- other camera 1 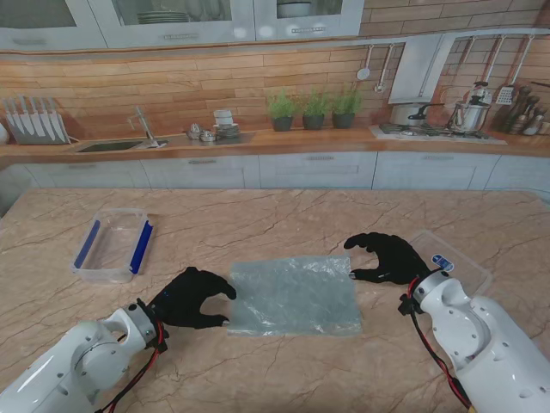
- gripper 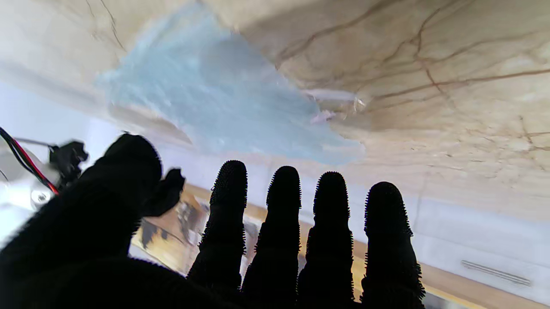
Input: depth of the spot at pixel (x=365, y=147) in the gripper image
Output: 250mm
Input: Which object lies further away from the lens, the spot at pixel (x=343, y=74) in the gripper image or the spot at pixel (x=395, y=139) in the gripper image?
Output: the spot at pixel (x=395, y=139) in the gripper image
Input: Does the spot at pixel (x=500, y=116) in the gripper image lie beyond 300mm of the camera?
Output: no
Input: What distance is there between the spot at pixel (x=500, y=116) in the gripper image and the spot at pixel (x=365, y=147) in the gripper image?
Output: 127mm
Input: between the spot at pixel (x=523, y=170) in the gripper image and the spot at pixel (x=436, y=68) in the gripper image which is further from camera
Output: the spot at pixel (x=523, y=170) in the gripper image
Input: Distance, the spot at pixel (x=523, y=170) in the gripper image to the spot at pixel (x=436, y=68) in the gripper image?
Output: 155mm
